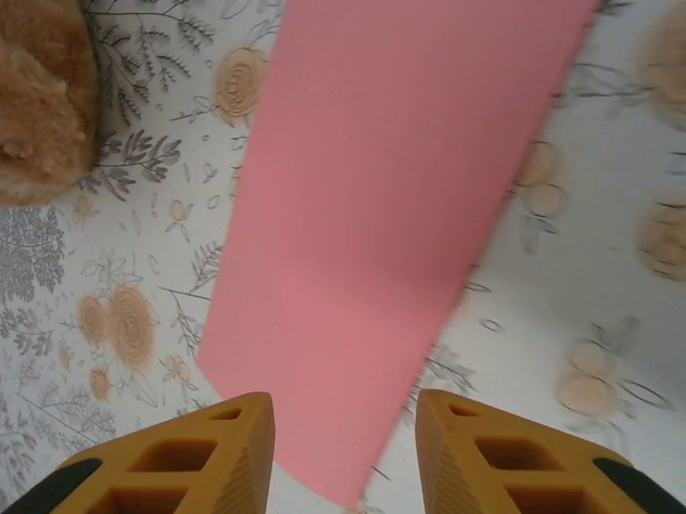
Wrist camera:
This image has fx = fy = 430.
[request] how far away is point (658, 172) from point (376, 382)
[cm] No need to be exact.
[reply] 10 cm
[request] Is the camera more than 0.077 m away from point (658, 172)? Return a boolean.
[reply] True
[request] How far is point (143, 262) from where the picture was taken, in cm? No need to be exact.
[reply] 22 cm
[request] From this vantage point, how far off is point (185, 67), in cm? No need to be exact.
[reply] 18 cm
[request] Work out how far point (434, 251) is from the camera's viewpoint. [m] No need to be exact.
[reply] 0.13 m
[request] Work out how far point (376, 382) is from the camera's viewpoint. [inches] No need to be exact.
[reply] 6 in
